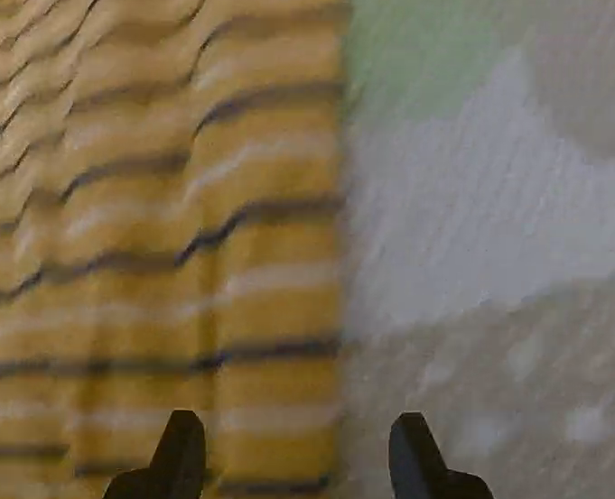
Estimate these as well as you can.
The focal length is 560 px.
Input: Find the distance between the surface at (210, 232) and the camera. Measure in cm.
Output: about 20.0 cm
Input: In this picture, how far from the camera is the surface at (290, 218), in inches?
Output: about 7.3 in
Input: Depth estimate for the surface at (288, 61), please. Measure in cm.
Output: about 20.6 cm
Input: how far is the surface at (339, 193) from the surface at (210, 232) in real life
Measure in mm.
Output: about 48 mm
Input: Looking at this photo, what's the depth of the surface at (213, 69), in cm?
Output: about 21.6 cm
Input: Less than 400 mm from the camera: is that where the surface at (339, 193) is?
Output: yep
